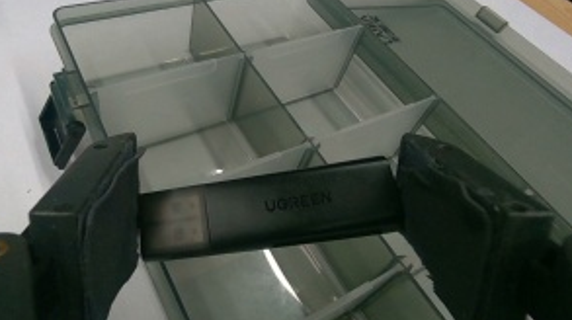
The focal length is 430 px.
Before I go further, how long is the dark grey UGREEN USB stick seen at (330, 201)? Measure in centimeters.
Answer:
5.2
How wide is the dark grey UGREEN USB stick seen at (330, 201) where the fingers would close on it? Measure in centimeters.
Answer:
1.4
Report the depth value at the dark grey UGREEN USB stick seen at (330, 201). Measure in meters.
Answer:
0.084
